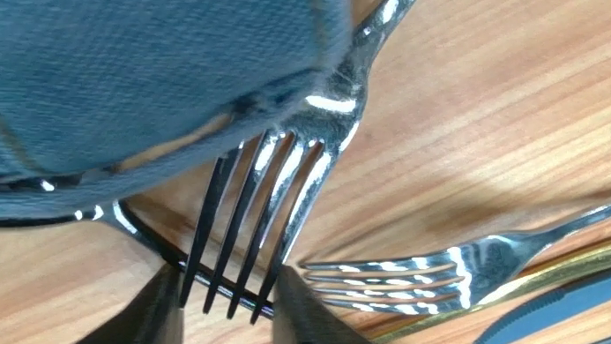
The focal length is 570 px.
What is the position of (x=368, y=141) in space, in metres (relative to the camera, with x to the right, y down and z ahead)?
(0.014, -0.007, 0.132)

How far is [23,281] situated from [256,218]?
6.3cm

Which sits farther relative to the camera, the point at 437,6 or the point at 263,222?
the point at 263,222

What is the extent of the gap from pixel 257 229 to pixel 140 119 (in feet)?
0.26

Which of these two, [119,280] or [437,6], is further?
[119,280]

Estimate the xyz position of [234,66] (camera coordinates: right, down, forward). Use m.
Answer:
(-0.008, -0.012, 0.063)

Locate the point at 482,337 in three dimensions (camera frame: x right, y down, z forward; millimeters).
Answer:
(57, 54, 192)

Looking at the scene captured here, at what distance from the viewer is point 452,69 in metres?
0.12

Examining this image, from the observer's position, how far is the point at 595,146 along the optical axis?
5.75 inches

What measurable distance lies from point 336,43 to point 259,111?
14 millimetres

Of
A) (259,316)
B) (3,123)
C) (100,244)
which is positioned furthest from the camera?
(259,316)

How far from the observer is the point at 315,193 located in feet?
0.45

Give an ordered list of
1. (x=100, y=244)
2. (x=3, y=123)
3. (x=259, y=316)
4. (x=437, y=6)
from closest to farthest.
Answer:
1. (x=3, y=123)
2. (x=437, y=6)
3. (x=100, y=244)
4. (x=259, y=316)

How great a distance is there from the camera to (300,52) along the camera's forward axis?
0.07 m

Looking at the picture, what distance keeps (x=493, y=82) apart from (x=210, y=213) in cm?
6.8

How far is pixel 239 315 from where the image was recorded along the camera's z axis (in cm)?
16.3

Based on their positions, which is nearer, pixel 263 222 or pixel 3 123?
pixel 3 123

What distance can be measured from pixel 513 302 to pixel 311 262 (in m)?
0.07

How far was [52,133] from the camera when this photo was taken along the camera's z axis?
0.06 m

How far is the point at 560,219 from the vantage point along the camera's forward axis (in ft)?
0.53

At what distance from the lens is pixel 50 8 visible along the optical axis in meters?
0.05

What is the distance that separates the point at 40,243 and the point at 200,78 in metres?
0.09

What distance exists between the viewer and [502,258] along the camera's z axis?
150mm
